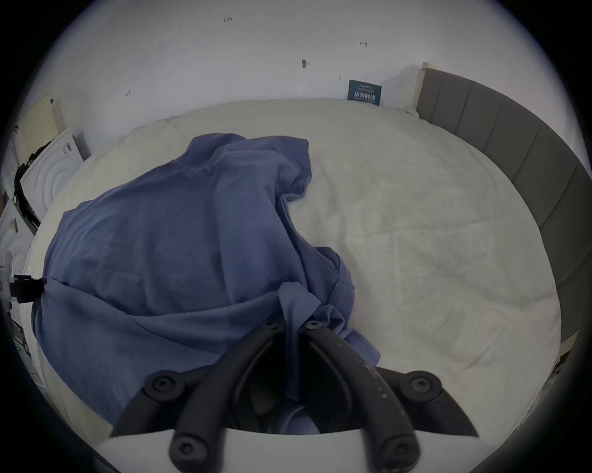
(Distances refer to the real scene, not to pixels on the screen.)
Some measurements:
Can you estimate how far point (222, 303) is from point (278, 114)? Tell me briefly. Between point (278, 114) and point (222, 303), the distance is 46.4 cm.
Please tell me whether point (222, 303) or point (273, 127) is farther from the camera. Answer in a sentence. Measured from the camera, the farther of point (222, 303) and point (273, 127) is point (273, 127).
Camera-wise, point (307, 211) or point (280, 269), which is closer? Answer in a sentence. Measured from the camera, the closer of point (307, 211) and point (280, 269) is point (280, 269).
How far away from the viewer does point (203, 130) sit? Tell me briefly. Looking through the camera, point (203, 130) is about 33.0 cm away.
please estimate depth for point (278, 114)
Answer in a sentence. The distance from the camera to point (278, 114) comes out to 38.9 cm.
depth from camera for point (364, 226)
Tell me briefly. The distance from the camera to point (364, 226) is 15.7 cm.
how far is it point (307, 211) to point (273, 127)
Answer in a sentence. The direct distance between point (307, 211) and point (273, 127) works out to 25.0 cm.
